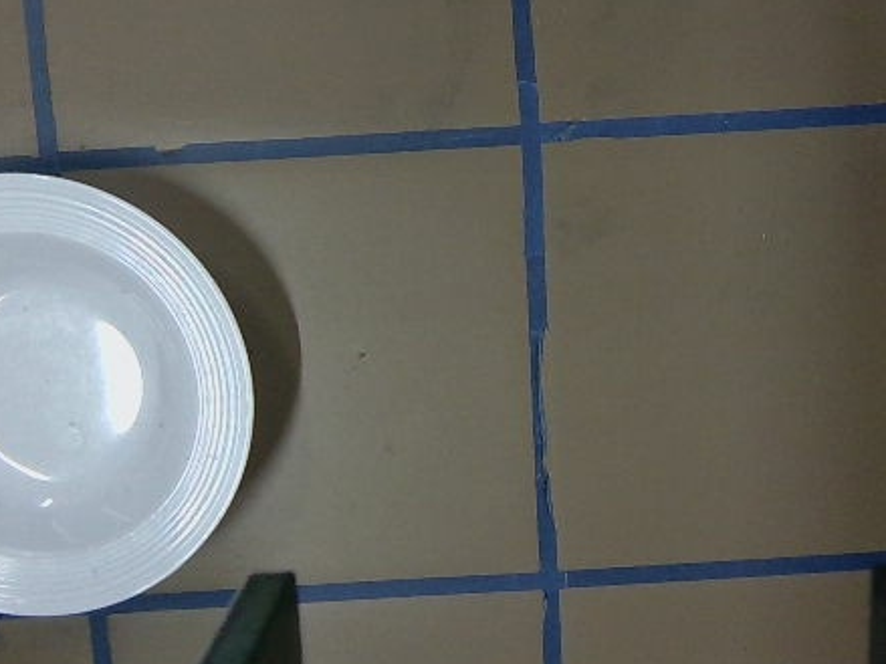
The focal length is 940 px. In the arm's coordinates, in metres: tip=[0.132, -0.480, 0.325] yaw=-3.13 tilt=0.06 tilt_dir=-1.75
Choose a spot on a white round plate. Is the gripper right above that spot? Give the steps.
White round plate: pixel (57, 390)
Spot straight below the gripper: (527, 326)
Gap right in the image ≈ -0.246 m
Gap up in the image ≈ -0.026 m
Image right, in the arm's axes = (cos(yaw), sin(yaw)) = (cos(-3.13), sin(-3.13)) = (-1.000, -0.012)
Image up, in the arm's axes = (-sin(yaw), cos(yaw)) = (0.012, -1.000)
Move = gap right · image right + gap up · image up = -0.246 · (-1.000, -0.012) + (-0.026) · (0.012, -1.000) = (0.246, 0.029) m
Target = tip + move = (0.132, -0.480) + (0.246, 0.029) = (0.378, -0.451) m
Length of the move = √(0.246² + 0.029²) = 0.248 m
Lined up (within 0.02 m)? 0.248 ≥ 0.02, so no
